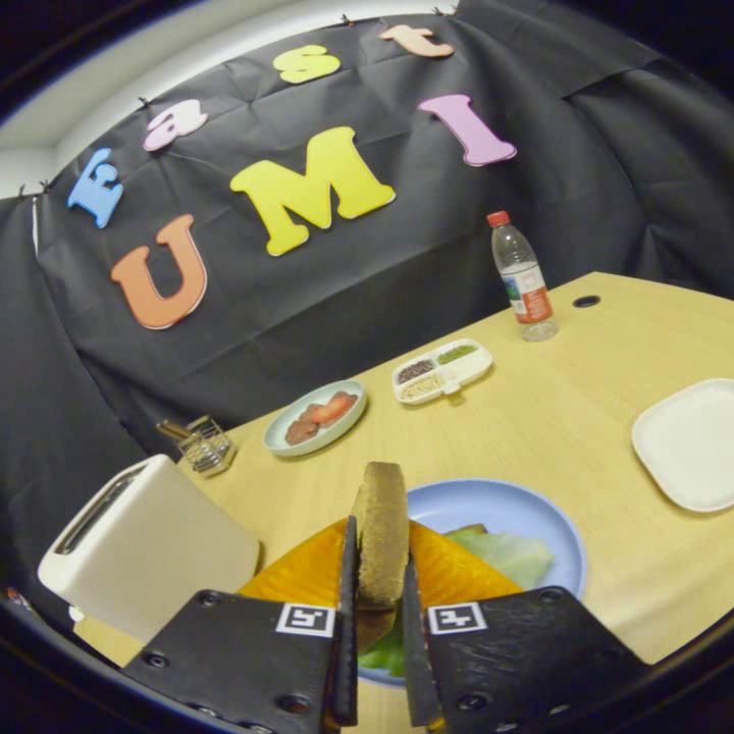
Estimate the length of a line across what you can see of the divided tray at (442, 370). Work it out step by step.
Real span ≈ 17.1 cm
Edge pixels: (395, 393), (489, 351)
Apparent span = √((489 - 395)² + (393 - 351)²) = 103 px
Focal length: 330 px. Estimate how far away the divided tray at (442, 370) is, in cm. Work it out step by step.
Depth = focal length × real span / apparent span = 330 × 17.1 / 103 = 54.8 cm
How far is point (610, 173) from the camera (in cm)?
62.0
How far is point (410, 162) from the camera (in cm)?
67.7
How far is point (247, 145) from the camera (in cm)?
62.7
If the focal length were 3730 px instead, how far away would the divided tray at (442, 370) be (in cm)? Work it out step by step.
Depth = focal length × real span / apparent span = 3730 × 17.1 / 103 = 619.3 cm
